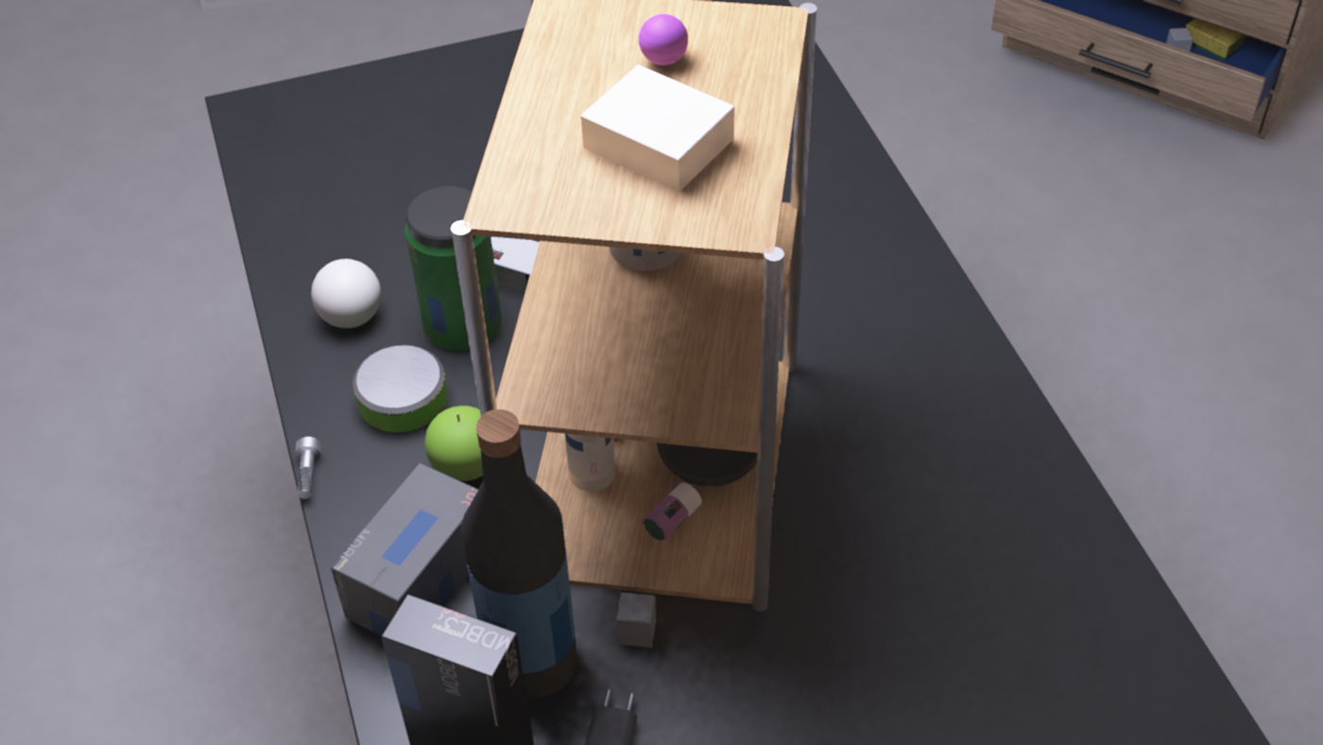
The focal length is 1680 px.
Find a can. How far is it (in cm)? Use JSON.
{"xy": [400, 389], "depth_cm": 154.9}
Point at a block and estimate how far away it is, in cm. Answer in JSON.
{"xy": [636, 619], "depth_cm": 137.1}
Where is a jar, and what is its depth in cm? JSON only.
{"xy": [441, 268], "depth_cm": 153.7}
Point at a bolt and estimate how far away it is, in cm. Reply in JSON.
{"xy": [307, 458], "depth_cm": 152.0}
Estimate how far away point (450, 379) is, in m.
1.603
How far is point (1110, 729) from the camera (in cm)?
133.8
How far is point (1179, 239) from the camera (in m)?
2.828
